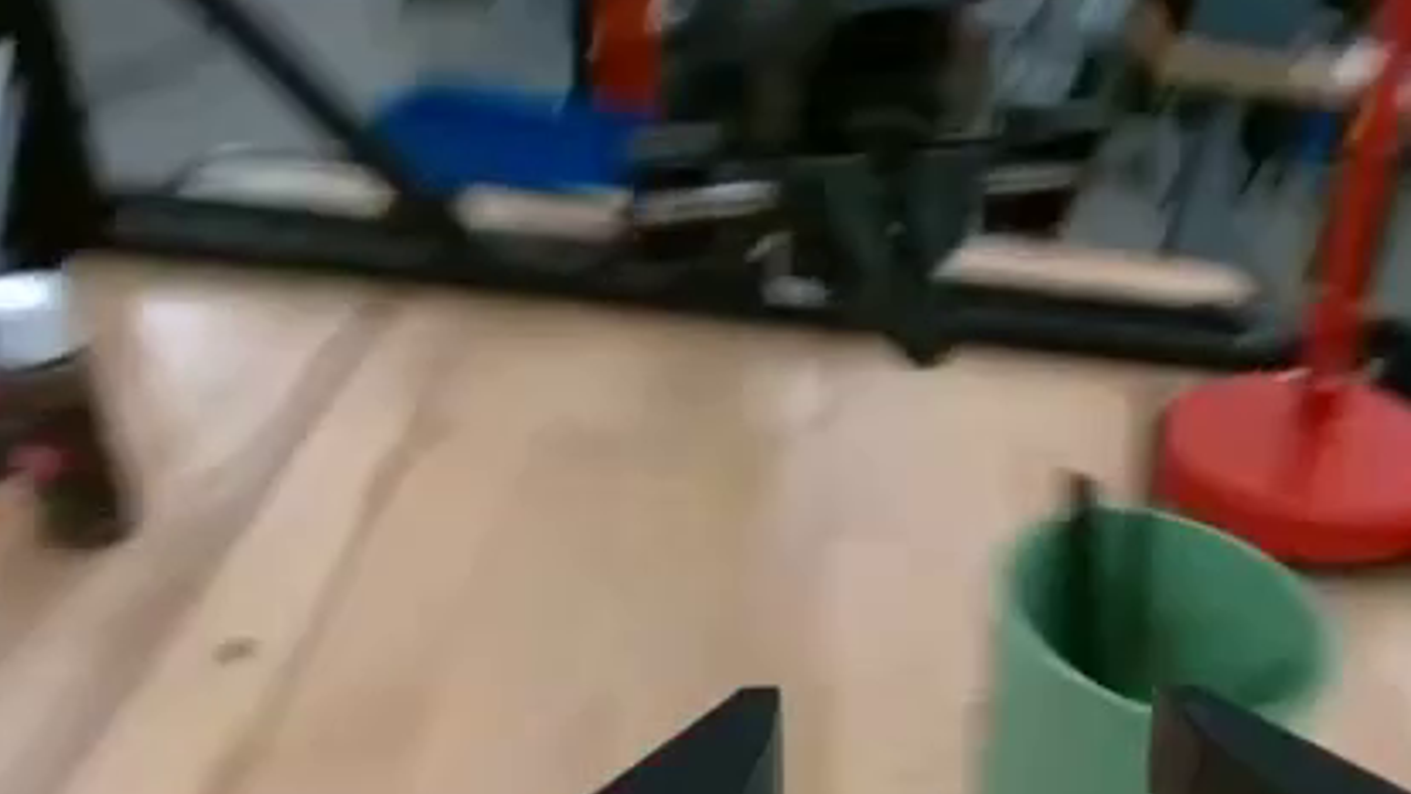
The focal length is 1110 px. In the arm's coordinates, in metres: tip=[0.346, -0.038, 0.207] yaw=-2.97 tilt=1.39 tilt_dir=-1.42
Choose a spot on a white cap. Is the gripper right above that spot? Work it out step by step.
White cap: at (15, 311)
Spot straight below the gripper: below the picture
Offset right in the picture ≈ -0.289 m
Offset up in the picture ≈ 0.270 m
Picture right, in the arm's axes = (cos(yaw), sin(yaw)) = (cos(-2.97), sin(-2.97)) = (-0.985, -0.171)
Picture up, in the arm's axes = (-sin(yaw), cos(yaw)) = (0.171, -0.985)
Move = offset right × picture right + offset up × picture up = -0.289 × (-0.985, -0.171) + 0.270 × (0.171, -0.985) = (0.331, -0.217) m
New position = tip + move = (0.346, -0.038) + (0.331, -0.217) = (0.677, -0.255) m
Distance to move = √(0.331² + (-0.217)²) = 0.396 m
Lined up (within 0.02 m)? 0.396 ≥ 0.02, so no
